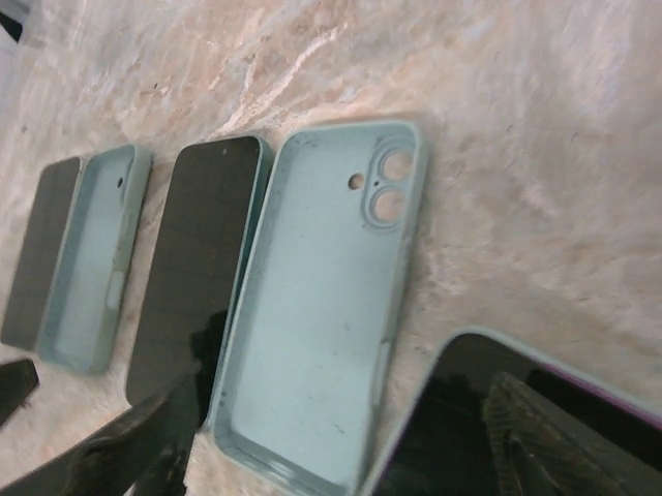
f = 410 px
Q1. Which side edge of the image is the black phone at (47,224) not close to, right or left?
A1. right

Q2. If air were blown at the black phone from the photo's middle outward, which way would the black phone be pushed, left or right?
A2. left

